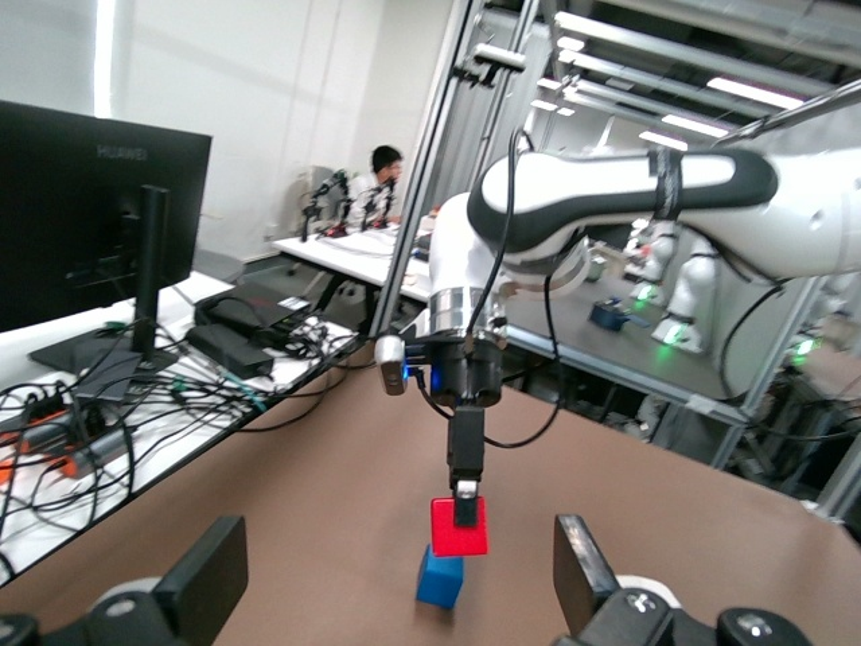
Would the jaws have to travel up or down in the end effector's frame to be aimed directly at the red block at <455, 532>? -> It's down in the gripper's frame.
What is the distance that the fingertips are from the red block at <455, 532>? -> I'd put it at 40.3 centimeters.
